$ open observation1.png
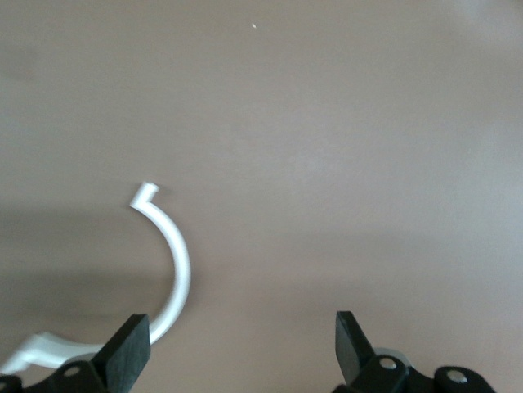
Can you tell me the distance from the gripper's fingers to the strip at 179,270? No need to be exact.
16 centimeters.
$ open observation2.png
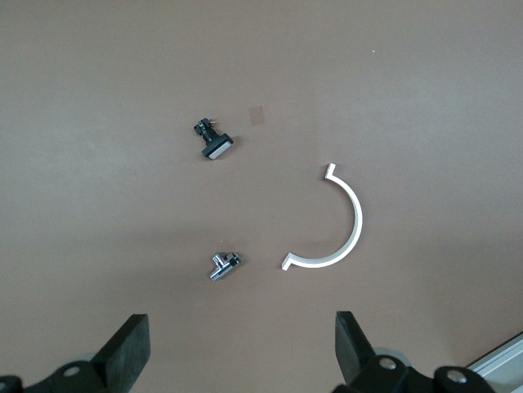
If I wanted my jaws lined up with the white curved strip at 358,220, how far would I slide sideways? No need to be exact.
Right 16 centimeters.
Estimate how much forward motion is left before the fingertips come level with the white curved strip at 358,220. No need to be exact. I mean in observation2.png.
36 centimeters.
